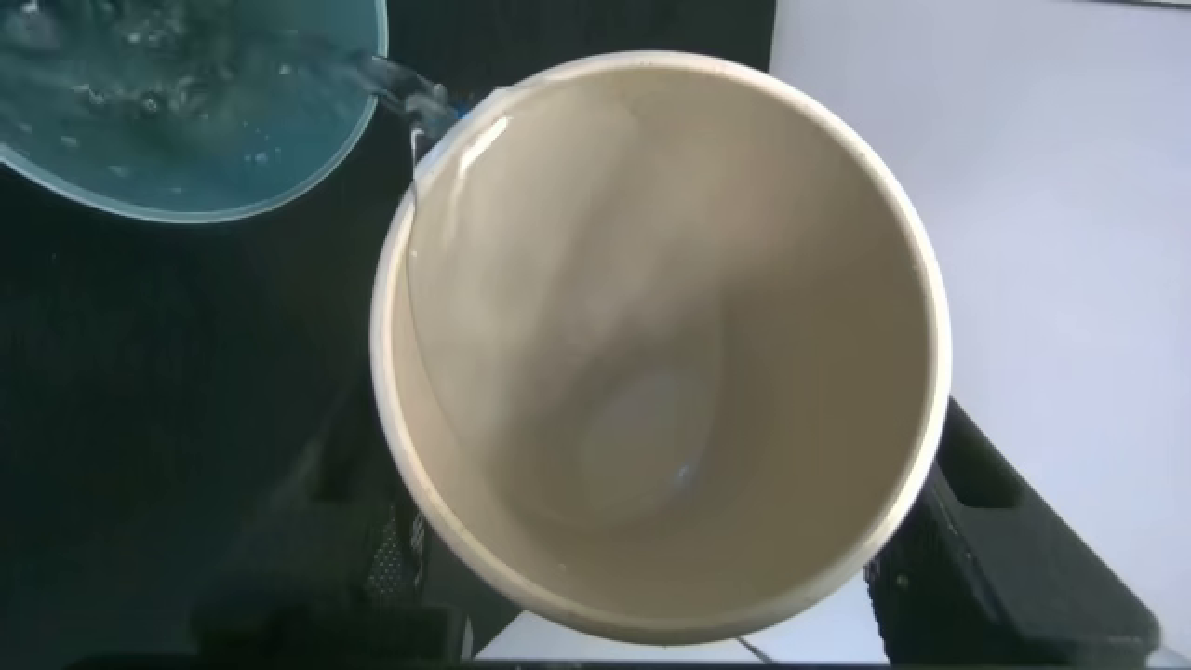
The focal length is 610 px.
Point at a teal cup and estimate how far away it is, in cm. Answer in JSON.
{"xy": [168, 93], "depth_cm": 16.7}
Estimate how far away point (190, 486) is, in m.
0.24
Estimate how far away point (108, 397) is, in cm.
20.6
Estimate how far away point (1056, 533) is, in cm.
7.2
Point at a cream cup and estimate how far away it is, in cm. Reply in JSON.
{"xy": [663, 335], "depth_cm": 12.0}
